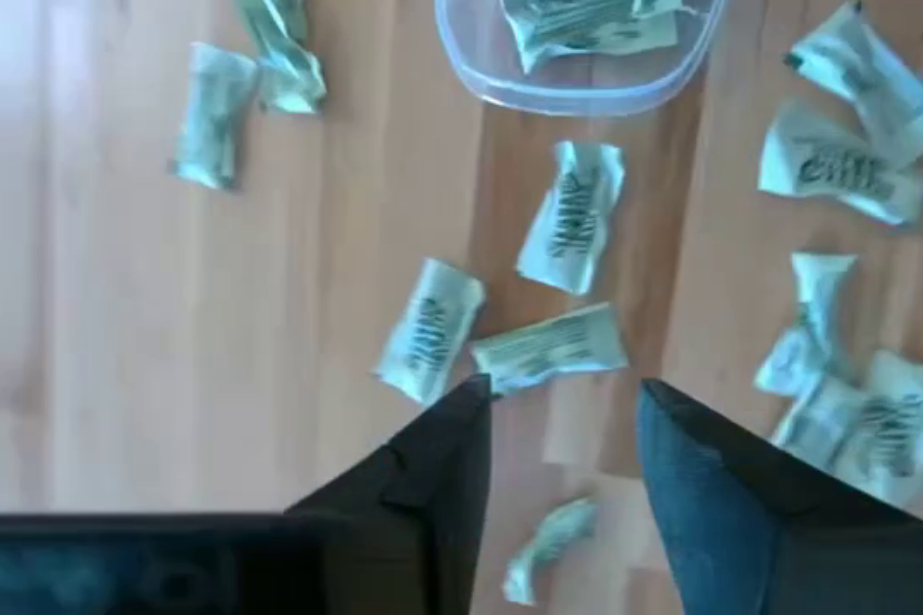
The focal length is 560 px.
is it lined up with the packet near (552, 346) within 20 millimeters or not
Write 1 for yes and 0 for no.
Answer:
0
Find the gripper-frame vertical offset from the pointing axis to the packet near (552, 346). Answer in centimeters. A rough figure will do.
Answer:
down: 4
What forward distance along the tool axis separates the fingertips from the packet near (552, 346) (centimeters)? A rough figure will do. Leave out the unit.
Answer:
12
